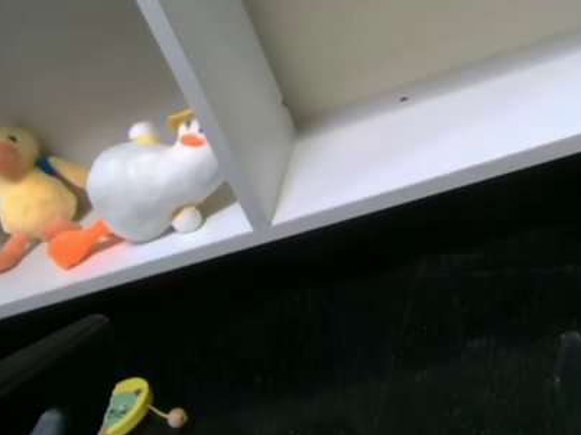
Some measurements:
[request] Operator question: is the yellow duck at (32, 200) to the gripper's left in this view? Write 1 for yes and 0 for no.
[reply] 1
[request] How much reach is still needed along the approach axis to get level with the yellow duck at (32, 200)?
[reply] 28.8 centimetres
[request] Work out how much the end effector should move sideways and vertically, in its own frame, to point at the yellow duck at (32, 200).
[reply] 28.6 centimetres left, 14.1 centimetres down
